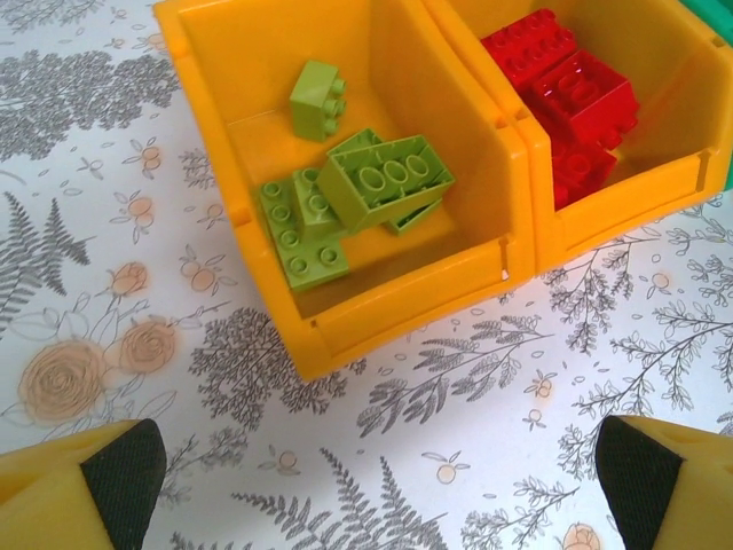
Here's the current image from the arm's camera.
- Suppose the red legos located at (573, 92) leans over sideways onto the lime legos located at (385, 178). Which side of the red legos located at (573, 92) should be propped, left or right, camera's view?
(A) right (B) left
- B
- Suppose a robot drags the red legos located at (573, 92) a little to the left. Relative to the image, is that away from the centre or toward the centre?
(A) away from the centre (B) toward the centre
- B
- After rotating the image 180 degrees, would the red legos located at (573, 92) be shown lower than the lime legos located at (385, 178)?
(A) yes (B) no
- A
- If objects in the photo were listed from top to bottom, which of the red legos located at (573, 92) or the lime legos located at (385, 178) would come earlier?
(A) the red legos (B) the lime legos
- A
